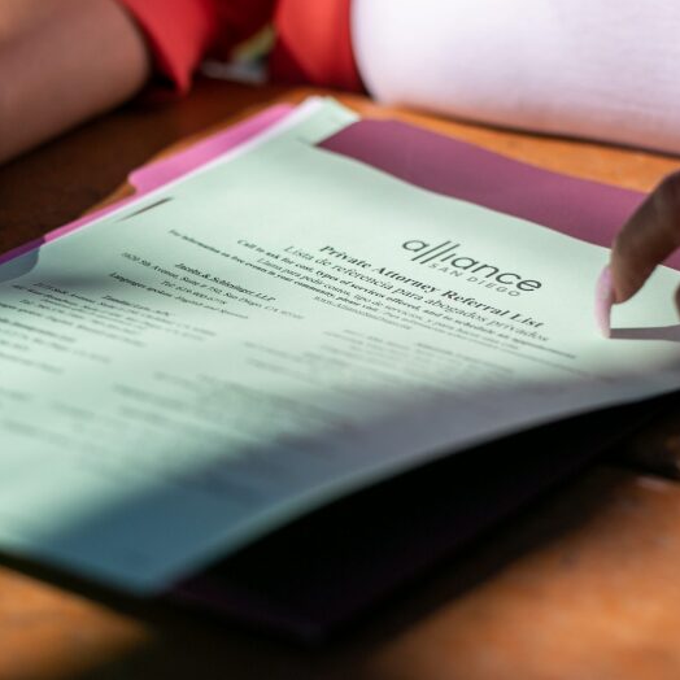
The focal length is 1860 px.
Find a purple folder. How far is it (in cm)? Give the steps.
Position in the image: (447, 488)
Edge pixels: (317, 637), (505, 157)
Size in pixels = √((505 - 317)² + (637 - 157)²) = 516 px
Physical size ≈ 18.0 cm
Distance from the camera = focal length × physical size / size in pixels = 1860 × 18.0 / 516 = 64.9 cm
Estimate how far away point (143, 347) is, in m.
0.70
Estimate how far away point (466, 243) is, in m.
0.81
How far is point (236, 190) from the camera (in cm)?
84.7
